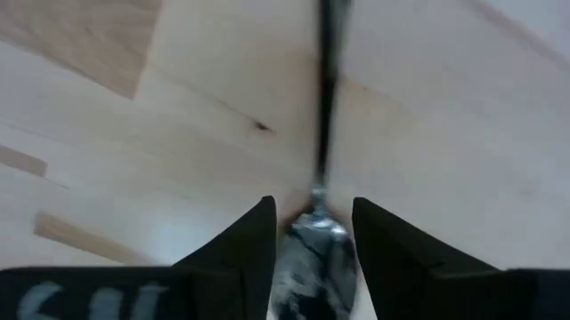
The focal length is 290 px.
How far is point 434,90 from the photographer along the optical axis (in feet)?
0.36

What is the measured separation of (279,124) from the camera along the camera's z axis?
0.381 ft

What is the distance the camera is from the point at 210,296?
43 millimetres

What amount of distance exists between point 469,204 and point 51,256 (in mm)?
208

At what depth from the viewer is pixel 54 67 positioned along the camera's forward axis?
0.10m

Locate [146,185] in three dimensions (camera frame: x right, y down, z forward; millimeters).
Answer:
(-64, 11, 128)

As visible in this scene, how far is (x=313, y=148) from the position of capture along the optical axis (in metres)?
0.12

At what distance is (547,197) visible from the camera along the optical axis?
0.13m

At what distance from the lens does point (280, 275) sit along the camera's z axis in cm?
13.7

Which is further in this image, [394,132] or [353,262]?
[353,262]

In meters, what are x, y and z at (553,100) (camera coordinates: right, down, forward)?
(0.104, -0.024, 0.113)

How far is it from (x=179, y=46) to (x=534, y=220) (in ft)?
0.58

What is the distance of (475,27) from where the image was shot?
0.10 meters

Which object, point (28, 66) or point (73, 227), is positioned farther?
point (73, 227)

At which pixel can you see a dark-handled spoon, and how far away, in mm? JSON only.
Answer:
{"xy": [324, 133], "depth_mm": 118}

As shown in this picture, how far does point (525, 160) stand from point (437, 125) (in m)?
0.04

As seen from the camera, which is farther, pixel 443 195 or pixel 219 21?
pixel 443 195
